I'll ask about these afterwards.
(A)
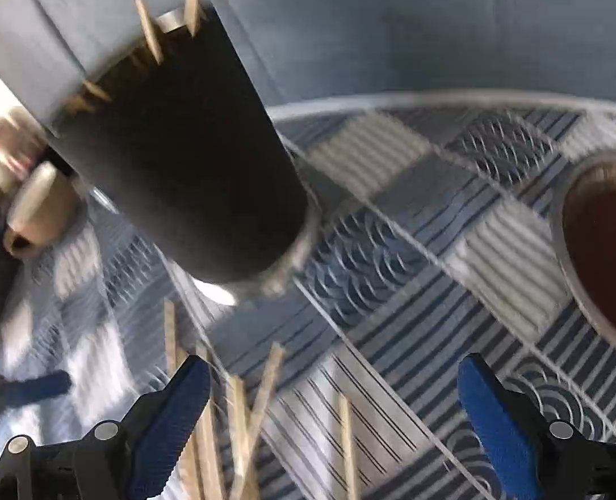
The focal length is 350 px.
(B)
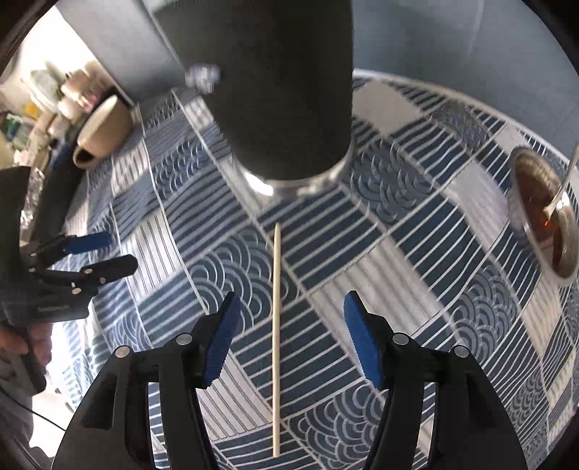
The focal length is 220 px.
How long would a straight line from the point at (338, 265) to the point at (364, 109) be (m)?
Roughly 0.171 m
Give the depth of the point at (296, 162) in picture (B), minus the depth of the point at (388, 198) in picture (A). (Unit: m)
-0.091 m
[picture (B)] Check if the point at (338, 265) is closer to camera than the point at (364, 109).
Yes
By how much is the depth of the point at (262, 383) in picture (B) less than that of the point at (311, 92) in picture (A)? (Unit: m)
0.166 m
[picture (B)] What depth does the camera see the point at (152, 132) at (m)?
Roughly 0.254 m
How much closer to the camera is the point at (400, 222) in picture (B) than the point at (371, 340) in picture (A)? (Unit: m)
0.035 m
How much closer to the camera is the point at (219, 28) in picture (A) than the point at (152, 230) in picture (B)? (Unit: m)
0.059 m
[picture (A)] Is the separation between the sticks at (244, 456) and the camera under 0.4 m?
Yes
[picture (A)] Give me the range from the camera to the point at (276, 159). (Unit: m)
Roughly 0.196 m
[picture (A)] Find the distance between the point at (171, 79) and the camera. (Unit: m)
Roughly 0.120 m
